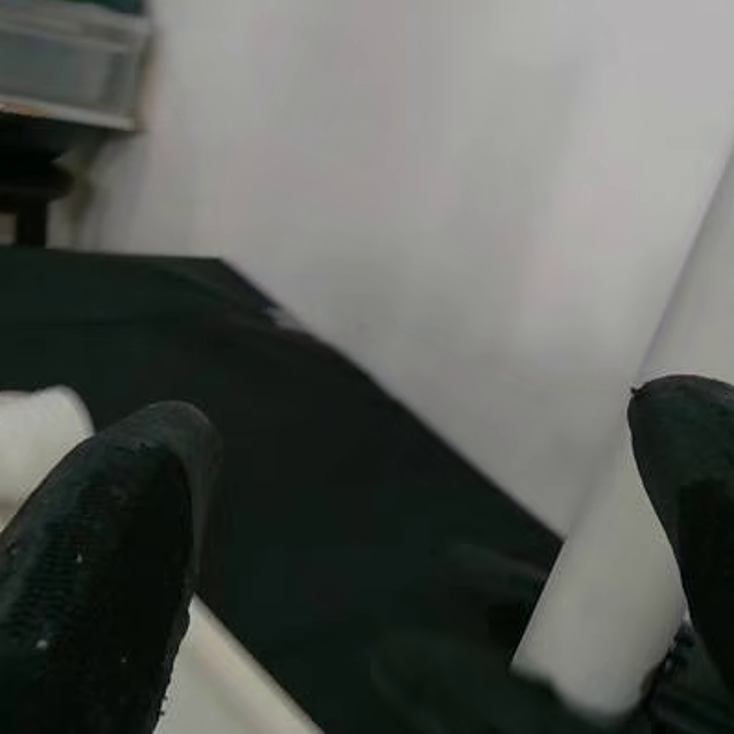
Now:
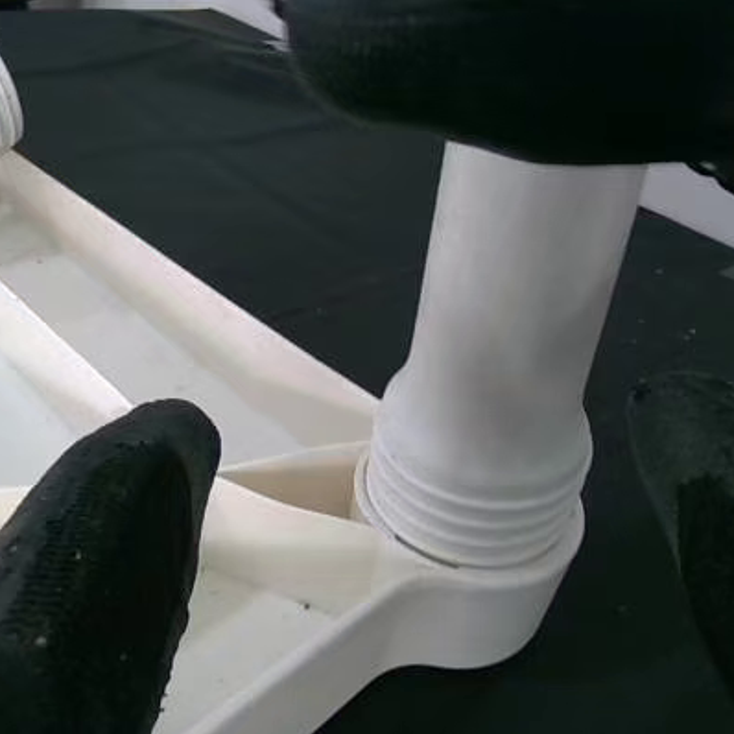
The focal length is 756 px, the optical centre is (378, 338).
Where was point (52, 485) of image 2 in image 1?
on the gripper
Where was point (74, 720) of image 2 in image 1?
on the gripper
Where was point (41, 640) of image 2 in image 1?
on the gripper
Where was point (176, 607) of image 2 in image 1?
on the gripper
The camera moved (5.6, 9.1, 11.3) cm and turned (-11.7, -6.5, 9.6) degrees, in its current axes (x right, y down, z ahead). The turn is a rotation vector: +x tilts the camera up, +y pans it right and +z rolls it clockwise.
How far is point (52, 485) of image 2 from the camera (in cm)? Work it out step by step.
Same point in image 1: it moves with the camera, so can't triangulate
Depth by eye ≈ 7.3 cm
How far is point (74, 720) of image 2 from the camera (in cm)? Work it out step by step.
Same point in image 1: it moves with the camera, so can't triangulate
Depth by eye ≈ 5.8 cm
